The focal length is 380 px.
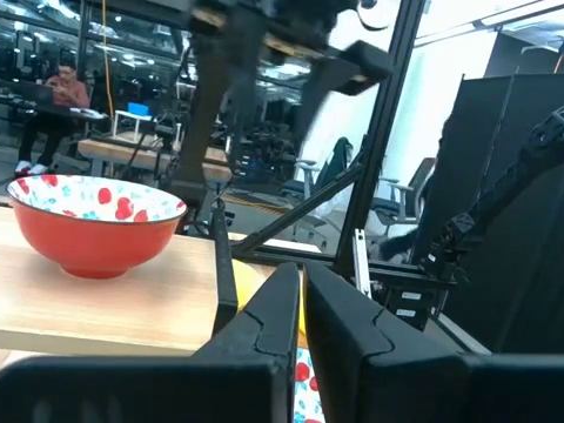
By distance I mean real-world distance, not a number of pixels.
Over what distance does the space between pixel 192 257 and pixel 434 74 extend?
12.803 feet

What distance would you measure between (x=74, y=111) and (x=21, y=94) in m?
0.520

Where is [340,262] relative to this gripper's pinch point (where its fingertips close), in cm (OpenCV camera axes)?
(11.6, 8.9, 70.4)

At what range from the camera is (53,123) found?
11.435 ft

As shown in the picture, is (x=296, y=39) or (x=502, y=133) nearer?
(x=296, y=39)

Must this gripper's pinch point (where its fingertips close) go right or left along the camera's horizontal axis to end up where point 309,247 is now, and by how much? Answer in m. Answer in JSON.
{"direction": "right", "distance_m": 0.058}

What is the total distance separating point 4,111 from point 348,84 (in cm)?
427.0

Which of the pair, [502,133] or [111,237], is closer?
[111,237]

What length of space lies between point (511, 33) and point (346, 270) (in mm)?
4034

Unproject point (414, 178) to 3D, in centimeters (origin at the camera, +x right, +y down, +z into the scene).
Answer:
(124.0, -31.5, 362.8)

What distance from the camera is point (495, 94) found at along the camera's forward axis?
8.579 ft

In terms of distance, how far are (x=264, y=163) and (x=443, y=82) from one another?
183.3 cm

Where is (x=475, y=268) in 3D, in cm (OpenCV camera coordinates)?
(130.2, 38.5, 259.9)

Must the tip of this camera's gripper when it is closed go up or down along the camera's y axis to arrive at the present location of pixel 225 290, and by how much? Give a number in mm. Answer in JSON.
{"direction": "down", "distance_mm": 25}

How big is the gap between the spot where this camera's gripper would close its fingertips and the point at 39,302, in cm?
18.9

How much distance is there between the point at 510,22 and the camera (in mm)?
3656

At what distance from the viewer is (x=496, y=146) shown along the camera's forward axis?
2.533m

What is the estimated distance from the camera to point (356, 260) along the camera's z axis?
76.5 cm

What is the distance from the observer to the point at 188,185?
684 millimetres

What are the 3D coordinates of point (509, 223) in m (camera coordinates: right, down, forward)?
(1.414, 0.077, 2.405)

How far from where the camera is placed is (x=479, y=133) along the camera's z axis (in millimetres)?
2667

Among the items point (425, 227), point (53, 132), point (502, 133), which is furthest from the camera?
point (53, 132)

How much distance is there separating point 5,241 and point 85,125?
12.191 feet

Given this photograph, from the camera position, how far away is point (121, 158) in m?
1.956

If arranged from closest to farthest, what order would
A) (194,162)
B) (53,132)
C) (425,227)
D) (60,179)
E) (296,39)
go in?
1. (60,179)
2. (296,39)
3. (194,162)
4. (425,227)
5. (53,132)

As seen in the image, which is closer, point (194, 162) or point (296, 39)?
point (296, 39)

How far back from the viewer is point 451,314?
9.033 ft
